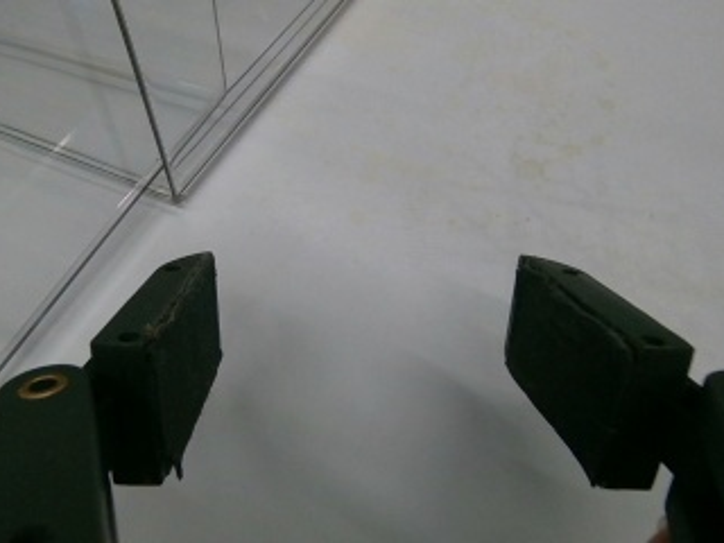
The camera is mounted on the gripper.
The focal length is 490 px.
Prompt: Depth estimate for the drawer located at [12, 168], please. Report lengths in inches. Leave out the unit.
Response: 5.7

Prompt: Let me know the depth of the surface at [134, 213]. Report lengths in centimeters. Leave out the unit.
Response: 14.0

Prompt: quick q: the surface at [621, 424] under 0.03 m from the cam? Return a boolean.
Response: false

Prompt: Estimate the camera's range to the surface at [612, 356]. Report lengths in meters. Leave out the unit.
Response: 0.072

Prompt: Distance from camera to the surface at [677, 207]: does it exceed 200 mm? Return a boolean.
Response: false

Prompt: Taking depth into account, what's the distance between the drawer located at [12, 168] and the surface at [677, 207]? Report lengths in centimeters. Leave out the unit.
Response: 20.9

